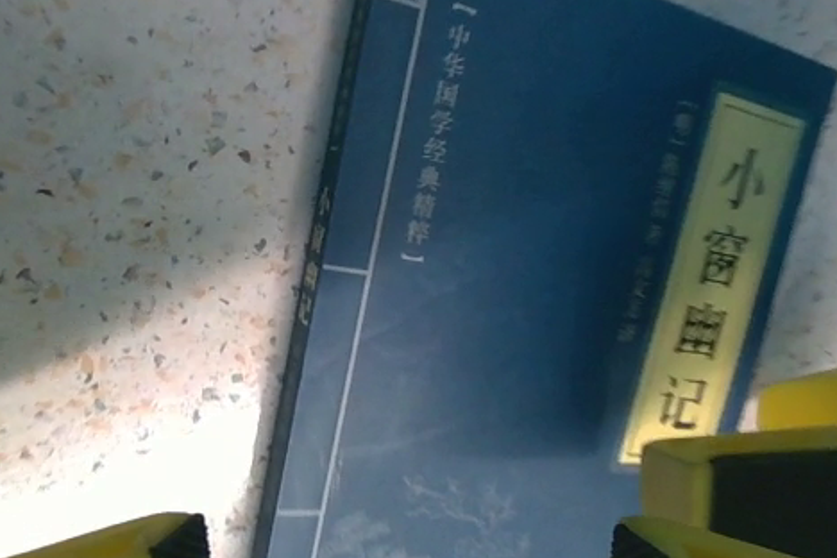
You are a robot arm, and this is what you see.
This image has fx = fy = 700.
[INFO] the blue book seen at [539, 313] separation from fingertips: 7 centimeters
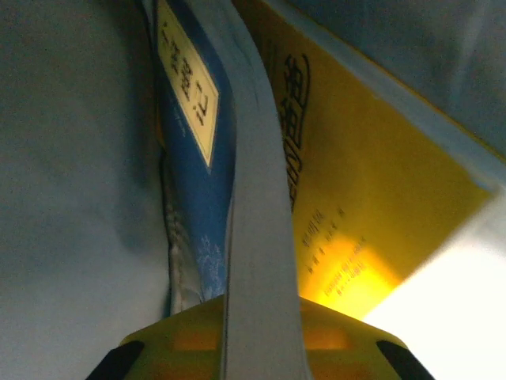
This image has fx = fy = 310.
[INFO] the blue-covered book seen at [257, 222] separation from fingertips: 4 centimeters
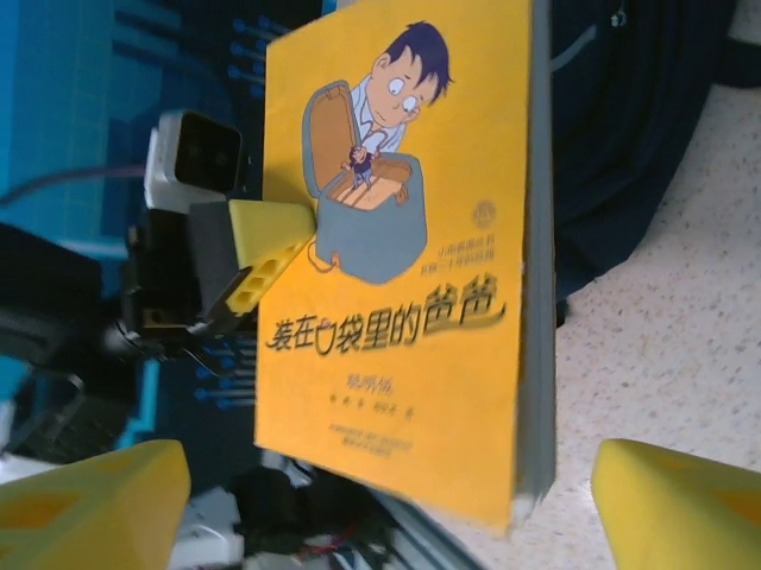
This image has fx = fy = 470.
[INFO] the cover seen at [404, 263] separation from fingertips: 10 centimeters
